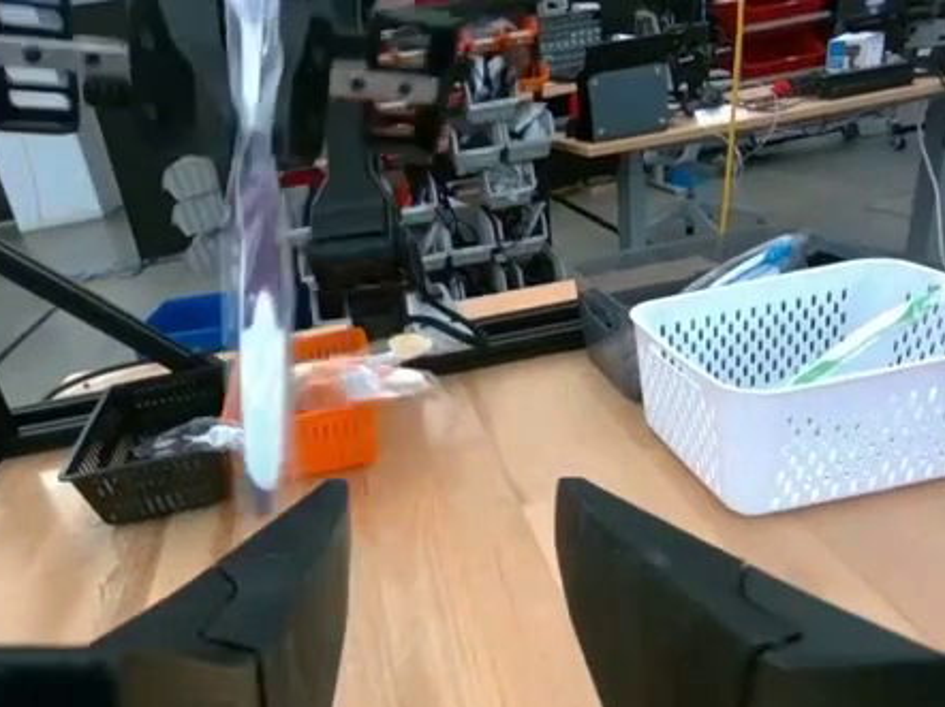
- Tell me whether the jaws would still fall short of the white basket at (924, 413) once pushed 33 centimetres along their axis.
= Nope.
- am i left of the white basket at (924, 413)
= Yep.
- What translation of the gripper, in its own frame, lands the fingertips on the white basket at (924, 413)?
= Right 27.2 centimetres, down 8.3 centimetres and forward 23.4 centimetres.
